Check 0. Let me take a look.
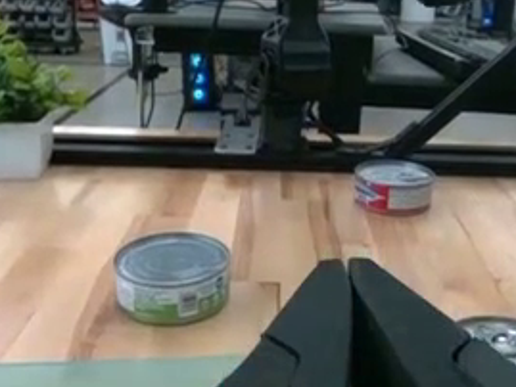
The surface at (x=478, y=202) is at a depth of 67 centimetres.
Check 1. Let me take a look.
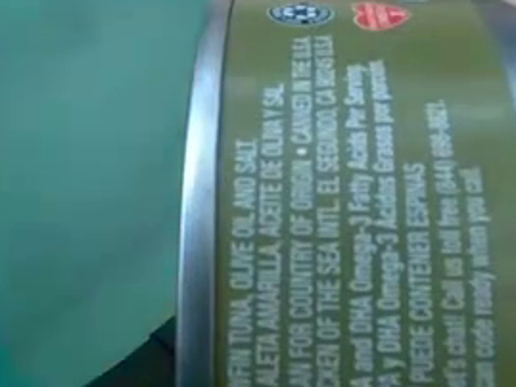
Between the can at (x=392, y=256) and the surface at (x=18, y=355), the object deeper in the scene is the surface at (x=18, y=355).
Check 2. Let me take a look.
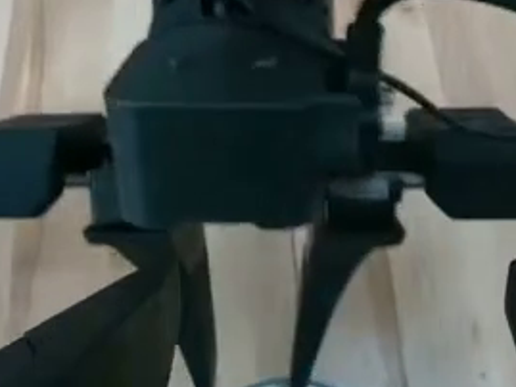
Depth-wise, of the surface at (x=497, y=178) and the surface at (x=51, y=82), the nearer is the surface at (x=497, y=178).
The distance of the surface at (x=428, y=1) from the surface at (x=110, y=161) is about 24 centimetres.
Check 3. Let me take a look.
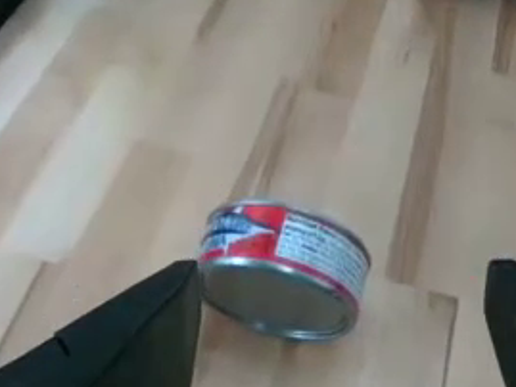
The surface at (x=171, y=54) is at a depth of 46 centimetres.
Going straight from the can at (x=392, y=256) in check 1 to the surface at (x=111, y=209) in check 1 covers 24 centimetres.
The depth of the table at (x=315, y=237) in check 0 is 59 centimetres.
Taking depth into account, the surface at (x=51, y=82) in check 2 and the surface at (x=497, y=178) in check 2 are 24 centimetres apart.
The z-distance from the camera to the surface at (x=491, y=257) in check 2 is 30 centimetres.
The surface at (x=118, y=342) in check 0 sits 42 centimetres from the camera.
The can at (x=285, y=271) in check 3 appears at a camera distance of 27 centimetres.
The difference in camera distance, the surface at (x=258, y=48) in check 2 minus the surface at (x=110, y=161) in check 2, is -6 centimetres.
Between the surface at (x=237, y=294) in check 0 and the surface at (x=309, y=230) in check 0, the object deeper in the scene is the surface at (x=309, y=230) in check 0.
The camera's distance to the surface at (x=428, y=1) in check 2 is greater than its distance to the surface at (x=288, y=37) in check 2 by 21 centimetres.
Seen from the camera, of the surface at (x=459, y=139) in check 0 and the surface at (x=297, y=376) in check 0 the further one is the surface at (x=459, y=139) in check 0.
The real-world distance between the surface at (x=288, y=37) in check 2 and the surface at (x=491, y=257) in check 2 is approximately 20 centimetres.
